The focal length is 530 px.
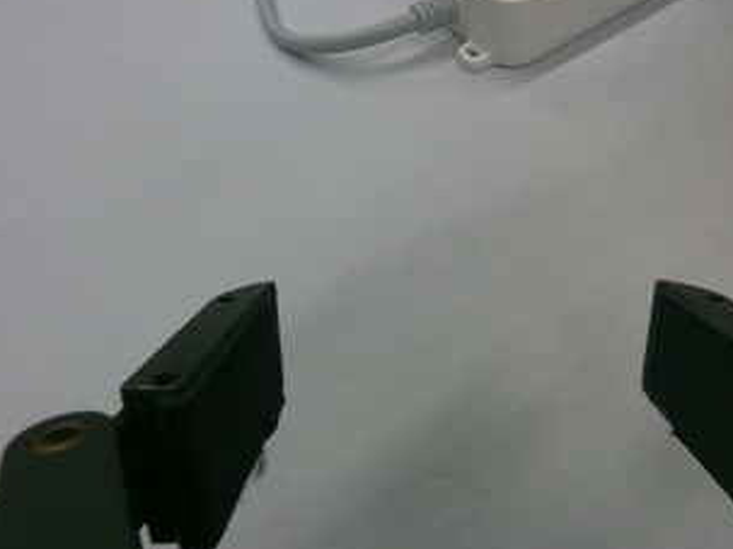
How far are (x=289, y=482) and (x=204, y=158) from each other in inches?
5.13

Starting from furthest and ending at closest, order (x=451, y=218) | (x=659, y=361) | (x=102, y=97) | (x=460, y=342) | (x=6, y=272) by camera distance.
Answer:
(x=102, y=97), (x=6, y=272), (x=451, y=218), (x=460, y=342), (x=659, y=361)

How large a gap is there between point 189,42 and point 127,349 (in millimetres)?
158

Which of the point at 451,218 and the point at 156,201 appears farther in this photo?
the point at 156,201

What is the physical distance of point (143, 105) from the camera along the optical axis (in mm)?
238

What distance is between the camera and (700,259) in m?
0.14

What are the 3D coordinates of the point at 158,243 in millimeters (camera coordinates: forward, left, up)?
(194, 72, 11)

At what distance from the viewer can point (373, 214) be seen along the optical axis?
180mm

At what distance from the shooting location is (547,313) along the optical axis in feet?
0.48

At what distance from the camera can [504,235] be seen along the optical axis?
0.538 ft

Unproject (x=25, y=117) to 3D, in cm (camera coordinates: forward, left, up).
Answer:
(25.1, 15.1, 7.0)

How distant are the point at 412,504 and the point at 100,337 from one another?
0.11m

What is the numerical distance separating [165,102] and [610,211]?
0.617ft

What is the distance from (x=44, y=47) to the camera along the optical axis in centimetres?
28.1

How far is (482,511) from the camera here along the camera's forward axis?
125 millimetres

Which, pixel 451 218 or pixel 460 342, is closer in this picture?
pixel 460 342

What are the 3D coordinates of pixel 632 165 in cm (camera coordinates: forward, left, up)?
(16.7, -8.9, 3.7)

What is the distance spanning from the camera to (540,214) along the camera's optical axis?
165 millimetres

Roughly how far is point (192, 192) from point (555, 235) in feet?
0.43

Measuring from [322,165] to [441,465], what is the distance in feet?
0.38

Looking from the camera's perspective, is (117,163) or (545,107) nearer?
(545,107)

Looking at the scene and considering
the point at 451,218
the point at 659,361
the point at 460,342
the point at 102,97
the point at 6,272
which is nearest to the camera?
the point at 659,361

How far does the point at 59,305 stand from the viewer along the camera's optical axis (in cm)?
18.8
